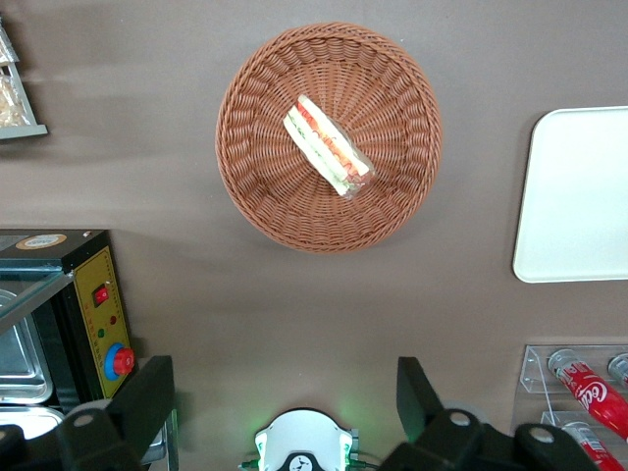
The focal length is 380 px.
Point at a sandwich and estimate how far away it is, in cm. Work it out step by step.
Pixel: (326, 147)
Edge pixels: (309, 161), (342, 131)
Span in pixels = √((342 − 309)² + (161 − 131)²) = 45 px
Real span ≈ 5.3 cm
Distance = focal length × real span ÷ span in pixels = 380 × 5.3 ÷ 45 = 44.8 cm
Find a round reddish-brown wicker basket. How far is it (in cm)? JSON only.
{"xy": [266, 196], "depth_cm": 56.0}
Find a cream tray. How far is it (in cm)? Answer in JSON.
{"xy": [579, 196], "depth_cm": 56.7}
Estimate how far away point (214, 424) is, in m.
0.742
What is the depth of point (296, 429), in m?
0.678
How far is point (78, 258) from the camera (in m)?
0.516
